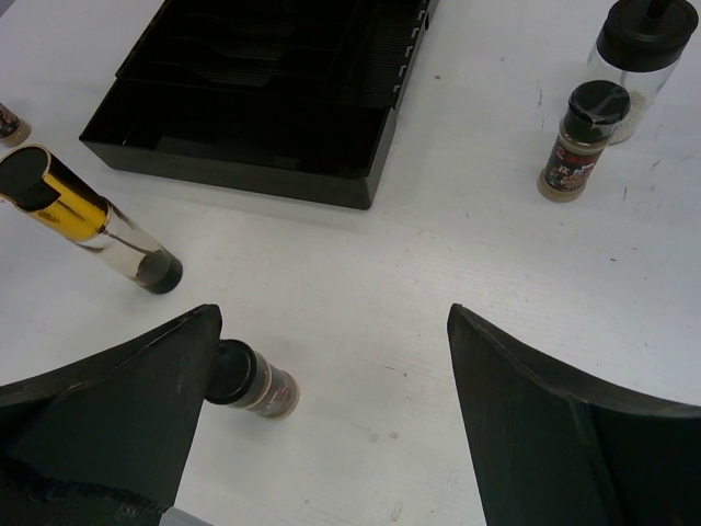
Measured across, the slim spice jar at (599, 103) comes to 4 cm.
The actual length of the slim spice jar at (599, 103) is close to 11 cm.
